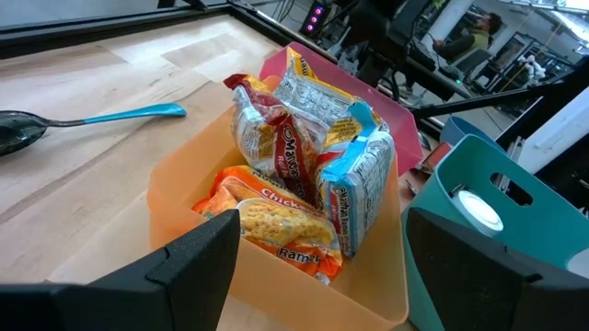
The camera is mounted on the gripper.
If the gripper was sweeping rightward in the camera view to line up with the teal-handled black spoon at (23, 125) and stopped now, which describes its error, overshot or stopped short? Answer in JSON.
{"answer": "overshot"}
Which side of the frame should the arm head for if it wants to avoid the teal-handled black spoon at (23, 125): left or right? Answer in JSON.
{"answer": "right"}
